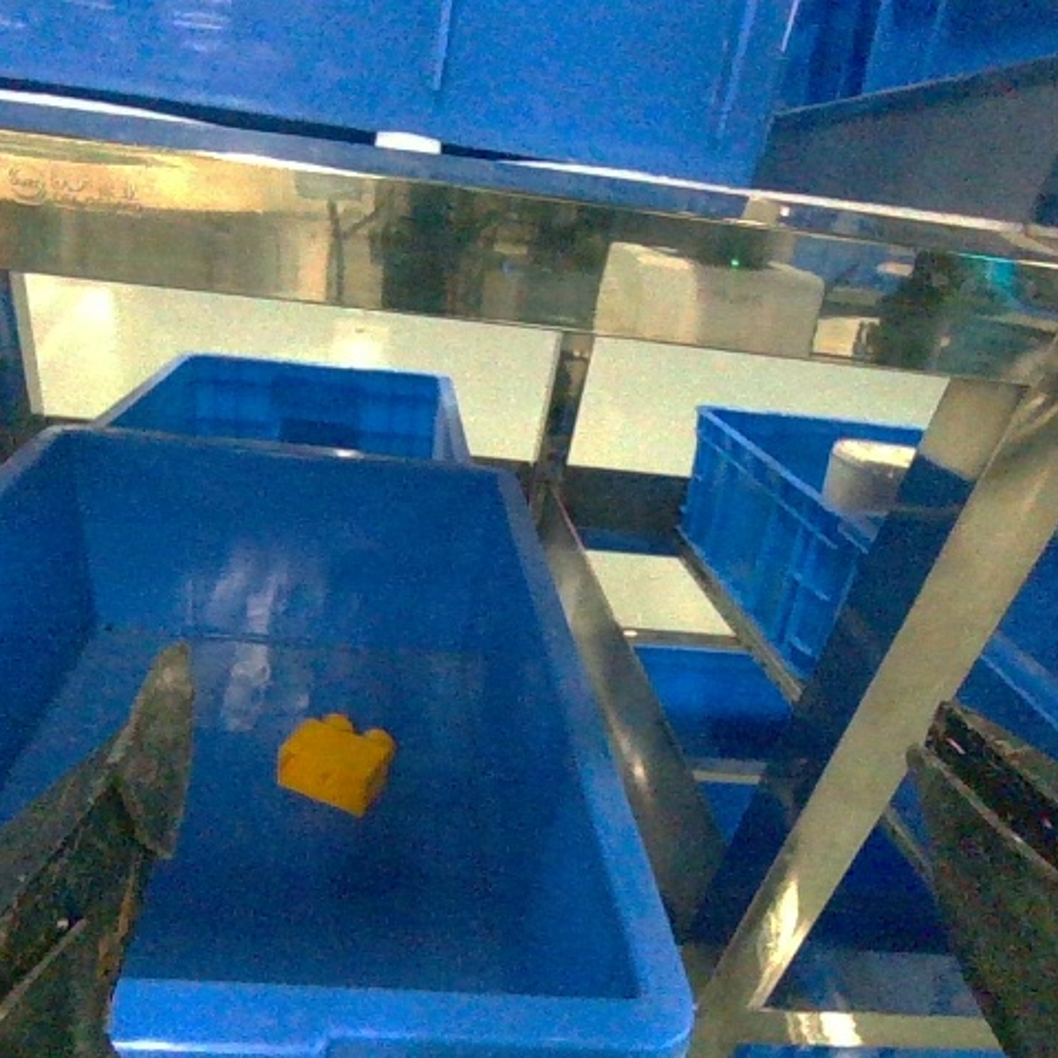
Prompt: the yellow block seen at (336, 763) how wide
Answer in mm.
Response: About 70 mm across.

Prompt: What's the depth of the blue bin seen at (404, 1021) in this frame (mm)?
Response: Looks like 265 mm.

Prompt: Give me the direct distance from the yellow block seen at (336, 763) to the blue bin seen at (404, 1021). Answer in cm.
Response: About 31.1 cm apart.

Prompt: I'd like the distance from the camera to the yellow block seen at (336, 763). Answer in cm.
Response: The yellow block seen at (336, 763) sits about 56.9 cm away.

